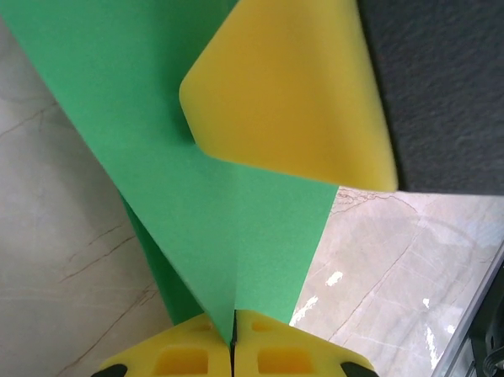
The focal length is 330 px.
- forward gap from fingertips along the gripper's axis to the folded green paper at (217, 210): 0.009 metres
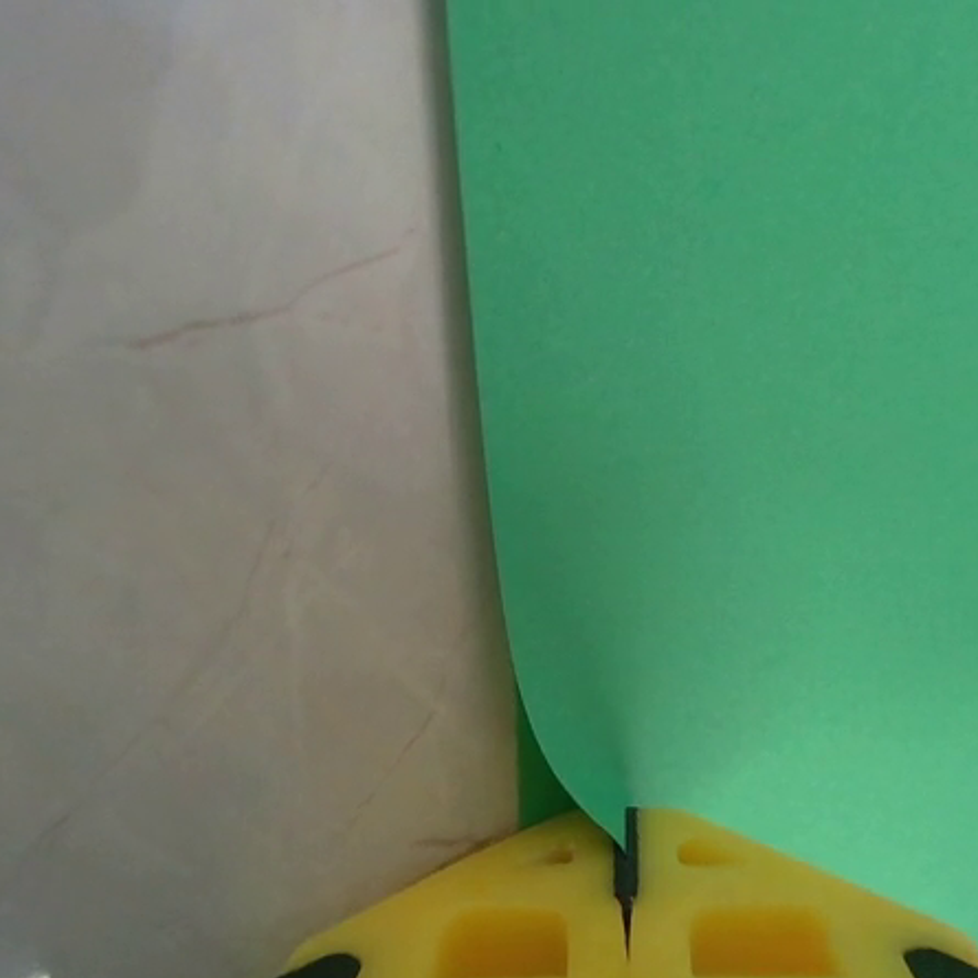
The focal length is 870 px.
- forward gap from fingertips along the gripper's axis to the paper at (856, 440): 0.020 metres
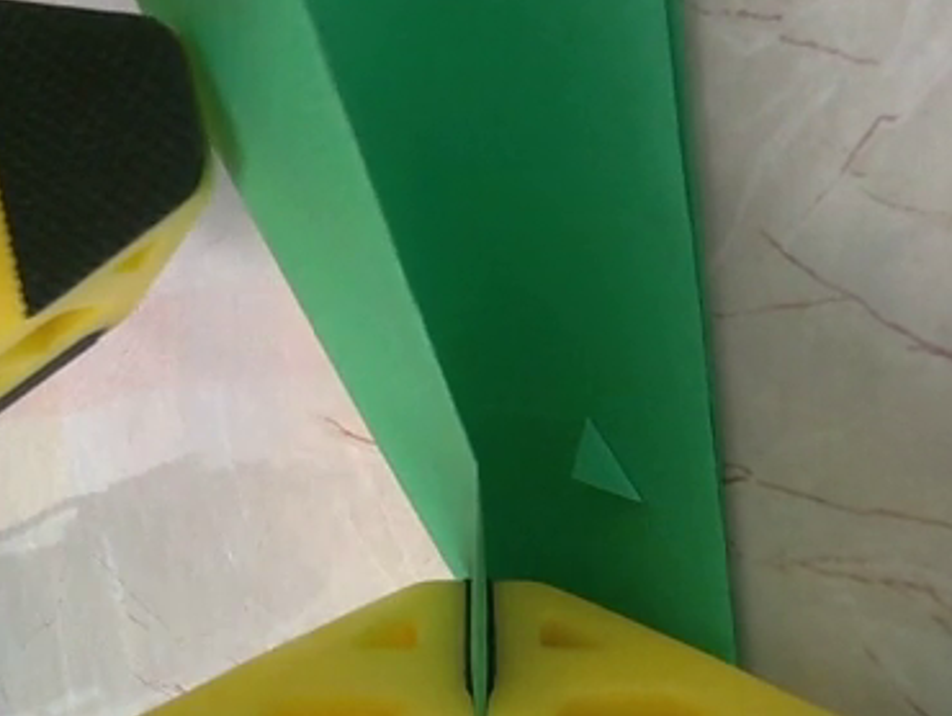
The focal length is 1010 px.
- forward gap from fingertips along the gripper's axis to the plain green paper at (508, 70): 0.016 metres
